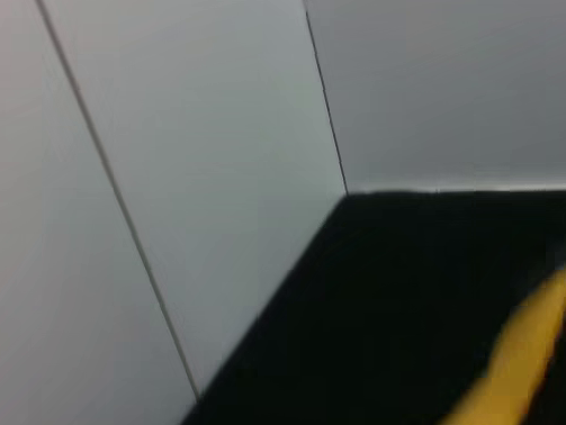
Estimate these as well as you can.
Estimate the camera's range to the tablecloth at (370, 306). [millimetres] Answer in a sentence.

Looking through the camera, the tablecloth at (370, 306) is about 677 mm away.

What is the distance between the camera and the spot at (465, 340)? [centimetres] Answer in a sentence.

The z-distance from the camera to the spot at (465, 340) is 60.5 cm.

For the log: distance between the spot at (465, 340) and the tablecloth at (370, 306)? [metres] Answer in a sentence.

The spot at (465, 340) and the tablecloth at (370, 306) are 0.104 m apart.

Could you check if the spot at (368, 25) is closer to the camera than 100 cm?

yes

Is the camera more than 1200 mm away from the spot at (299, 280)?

no

